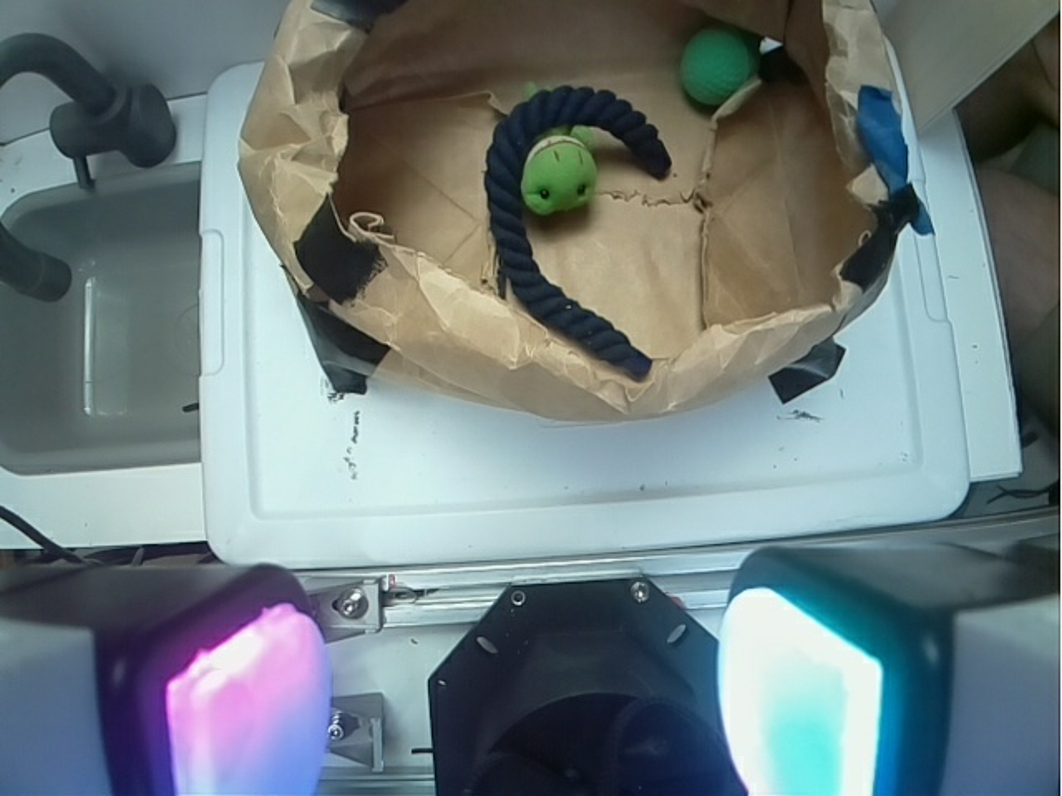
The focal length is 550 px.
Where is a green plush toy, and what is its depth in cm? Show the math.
Location: (560, 174)
Edge pixels: (547, 132), (566, 211)
Span in the image = √((566 - 547)² + (211 - 132)²) = 81 px
Real span ≈ 3.8 cm
Distance from the camera = focal length · real span / span in the image = 550 · 3.8 / 81 = 25.8 cm
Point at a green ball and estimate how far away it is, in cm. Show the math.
Location: (722, 63)
Edge pixels: (680, 58), (756, 77)
Span in the image = √((756 - 680)² + (77 - 58)²) = 78 px
Real span ≈ 4.1 cm
Distance from the camera = focal length · real span / span in the image = 550 · 4.1 / 78 = 28.9 cm
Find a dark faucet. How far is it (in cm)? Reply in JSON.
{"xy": [92, 100], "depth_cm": 28.1}
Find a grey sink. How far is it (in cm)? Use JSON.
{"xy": [100, 332], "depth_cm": 37.8}
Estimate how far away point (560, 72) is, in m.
0.301
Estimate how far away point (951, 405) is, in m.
0.281
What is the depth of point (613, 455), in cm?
28.6
